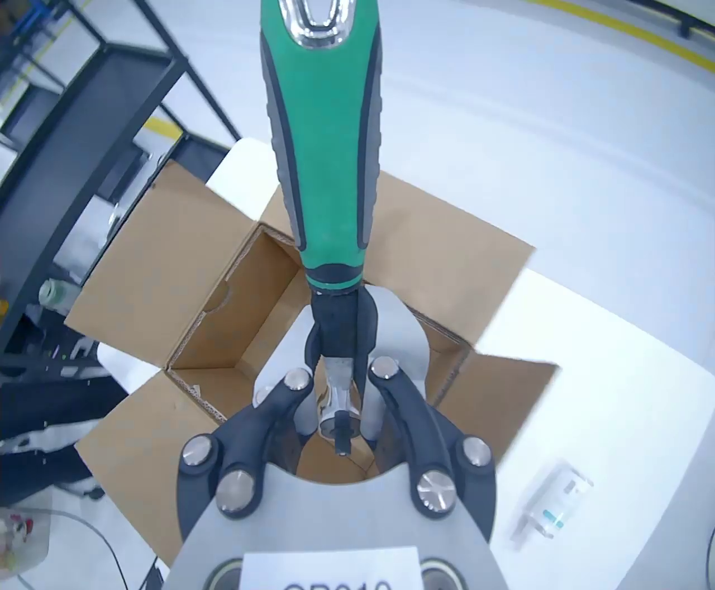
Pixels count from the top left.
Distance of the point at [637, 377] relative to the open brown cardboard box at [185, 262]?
~25.5 in

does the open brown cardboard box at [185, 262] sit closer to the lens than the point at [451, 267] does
no

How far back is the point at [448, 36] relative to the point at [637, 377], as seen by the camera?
~36.9 in

